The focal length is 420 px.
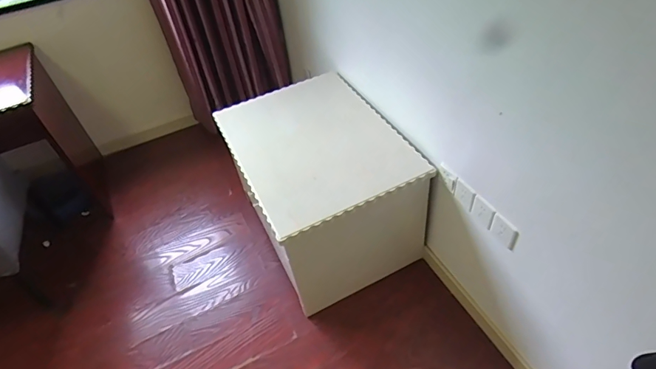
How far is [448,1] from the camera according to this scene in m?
1.130

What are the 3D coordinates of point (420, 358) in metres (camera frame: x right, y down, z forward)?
(0.340, 0.637, 1.527)

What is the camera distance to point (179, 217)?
6.883 ft

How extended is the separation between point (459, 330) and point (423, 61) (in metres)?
1.010

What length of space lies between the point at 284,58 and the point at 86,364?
5.892ft

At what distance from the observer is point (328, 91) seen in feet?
5.910

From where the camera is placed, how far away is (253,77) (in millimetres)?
2430

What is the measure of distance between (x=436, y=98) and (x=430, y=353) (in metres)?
0.925

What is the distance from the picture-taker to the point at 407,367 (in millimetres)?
1507

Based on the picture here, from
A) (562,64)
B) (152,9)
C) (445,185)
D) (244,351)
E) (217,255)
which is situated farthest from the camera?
(152,9)

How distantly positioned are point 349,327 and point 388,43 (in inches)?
42.88

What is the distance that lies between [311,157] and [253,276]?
0.610 meters

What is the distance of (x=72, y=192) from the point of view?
206.3 cm

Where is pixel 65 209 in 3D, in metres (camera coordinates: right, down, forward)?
(-1.300, 0.122, 2.062)

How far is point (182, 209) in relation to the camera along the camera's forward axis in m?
2.121

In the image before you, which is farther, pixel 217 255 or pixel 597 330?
pixel 217 255

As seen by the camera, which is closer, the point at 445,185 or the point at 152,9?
the point at 445,185

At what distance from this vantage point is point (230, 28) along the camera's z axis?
2241mm

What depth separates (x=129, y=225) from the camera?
215.7cm

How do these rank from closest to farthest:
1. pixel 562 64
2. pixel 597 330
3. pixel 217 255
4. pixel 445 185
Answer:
pixel 562 64 < pixel 597 330 < pixel 445 185 < pixel 217 255

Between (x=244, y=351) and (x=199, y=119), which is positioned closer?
(x=244, y=351)

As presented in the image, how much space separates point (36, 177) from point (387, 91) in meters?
1.659

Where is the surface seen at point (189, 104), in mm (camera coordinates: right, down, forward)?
(-834, -483, 2510)
